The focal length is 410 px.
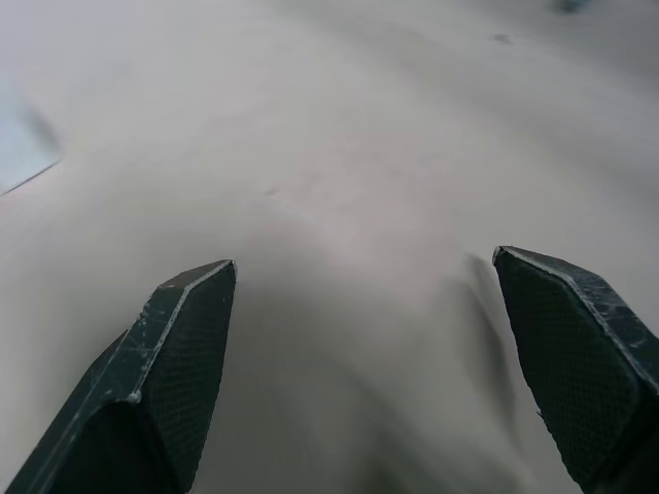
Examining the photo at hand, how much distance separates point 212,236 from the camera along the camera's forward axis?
0.114 m

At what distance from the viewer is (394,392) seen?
92 mm

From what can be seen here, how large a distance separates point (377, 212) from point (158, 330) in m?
0.074

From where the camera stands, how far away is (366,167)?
0.131m

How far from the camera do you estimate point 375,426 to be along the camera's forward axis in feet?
0.289

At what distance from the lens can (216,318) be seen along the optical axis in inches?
3.33

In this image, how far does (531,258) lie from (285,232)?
6.4 cm

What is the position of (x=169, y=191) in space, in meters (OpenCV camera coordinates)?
(-0.048, -0.017, 0.122)

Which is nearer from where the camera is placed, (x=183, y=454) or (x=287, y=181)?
(x=183, y=454)

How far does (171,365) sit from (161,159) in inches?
3.36

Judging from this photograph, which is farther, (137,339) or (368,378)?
(368,378)

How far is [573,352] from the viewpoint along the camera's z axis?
0.069m

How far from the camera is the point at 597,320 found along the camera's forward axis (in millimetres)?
64

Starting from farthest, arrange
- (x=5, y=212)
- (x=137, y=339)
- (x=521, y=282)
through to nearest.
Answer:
(x=5, y=212) > (x=521, y=282) > (x=137, y=339)

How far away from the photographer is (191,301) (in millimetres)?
72

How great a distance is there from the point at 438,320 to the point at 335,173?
0.056 meters

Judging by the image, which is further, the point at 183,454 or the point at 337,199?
the point at 337,199

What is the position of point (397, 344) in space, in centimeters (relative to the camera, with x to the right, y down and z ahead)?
(1.7, 2.3, 9.8)

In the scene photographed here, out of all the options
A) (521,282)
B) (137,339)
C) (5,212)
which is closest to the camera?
(137,339)

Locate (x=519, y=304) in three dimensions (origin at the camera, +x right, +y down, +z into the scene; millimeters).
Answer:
(41, 12, 87)

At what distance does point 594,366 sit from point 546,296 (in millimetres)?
17

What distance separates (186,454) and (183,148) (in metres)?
0.096

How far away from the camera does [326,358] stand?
0.312ft
